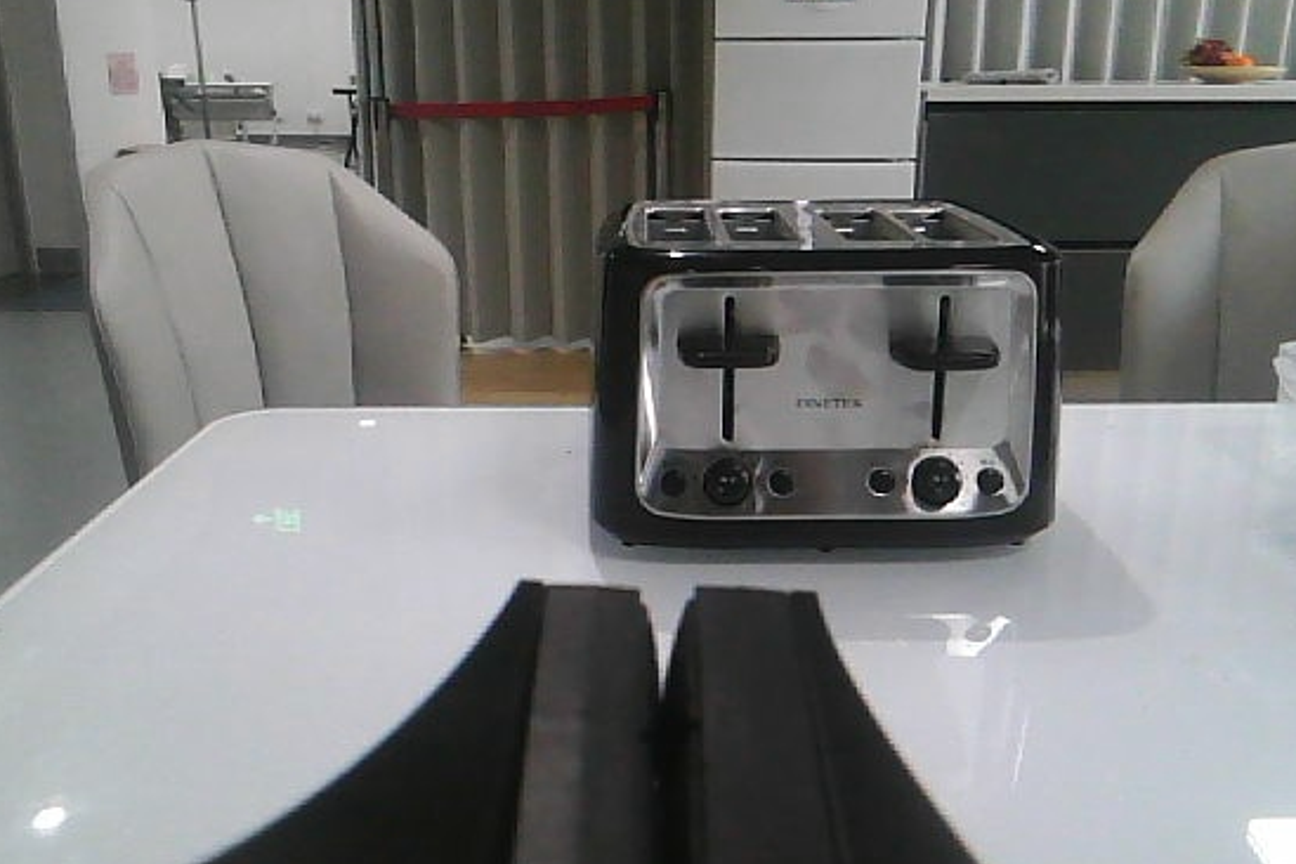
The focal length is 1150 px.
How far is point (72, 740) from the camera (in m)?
0.490
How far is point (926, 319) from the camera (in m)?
0.622
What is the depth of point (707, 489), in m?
0.644
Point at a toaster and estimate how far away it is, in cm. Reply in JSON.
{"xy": [832, 371], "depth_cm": 62.9}
